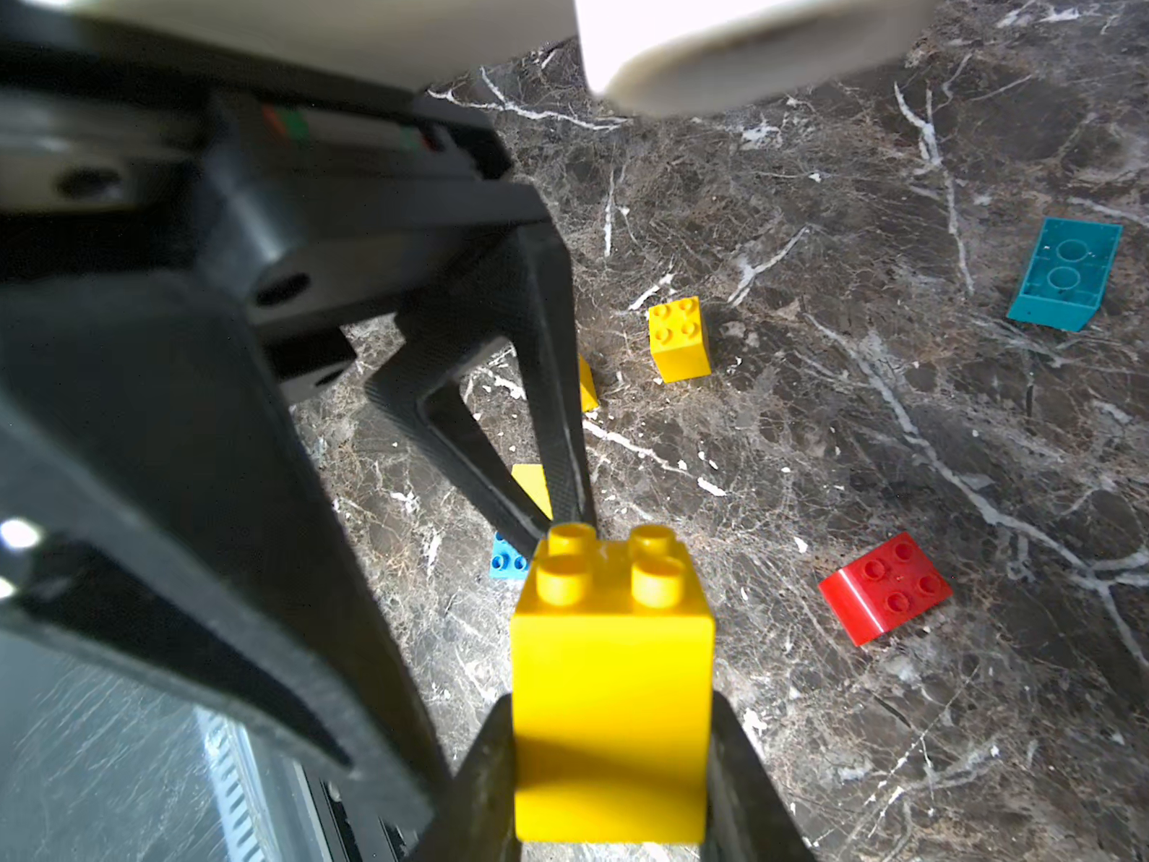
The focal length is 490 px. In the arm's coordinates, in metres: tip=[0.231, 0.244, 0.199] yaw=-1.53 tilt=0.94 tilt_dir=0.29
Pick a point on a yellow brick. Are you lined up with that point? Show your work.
Yellow brick: at (610, 670)
Going straight down, the gripper lands at: (605, 718)
Error right in the image ≈ 0.009 m
Error up in the image ≈ 0.008 m
Image right, in the arm's axes = (cos(yaw), sin(yaw)) = (cos(-1.53), sin(-1.53)) = (0.041, -0.999)
Image up, in the arm's axes = (-sin(yaw), cos(yaw)) = (0.999, 0.041)
Move = error right × image right + error up × image up = 0.009 × (0.041, -0.999) + 0.008 × (0.999, 0.041) = (0.008, -0.009) m
Target = tip + move = (0.231, 0.244) + (0.008, -0.009) = (0.239, 0.235) m
Distance to move = √(0.008² + (-0.009)²) = 0.012 m
Lined up (within 0.02 m)? 0.012 < 0.02, so yes
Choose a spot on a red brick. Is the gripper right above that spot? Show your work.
Red brick: at (885, 588)
Going straight down, the gripper lands at: (605, 718)
Error right in the image ≈ 0.085 m
Error up in the image ≈ 0.046 m
Image right, in the arm's axes = (cos(yaw), sin(yaw)) = (cos(-1.53), sin(-1.53)) = (0.041, -0.999)
Image up, in the arm's axes = (-sin(yaw), cos(yaw)) = (0.999, 0.041)
Move = error right × image right + error up × image up = 0.085 × (0.041, -0.999) + 0.046 × (0.999, 0.041) = (0.049, -0.083) m
Target = tip + move = (0.231, 0.244) + (0.049, -0.083) = (0.280, 0.161) m
Distance to move = √(0.049² + (-0.083)²) = 0.096 m
Lined up (within 0.02 m)? 0.096 ≥ 0.02, so no
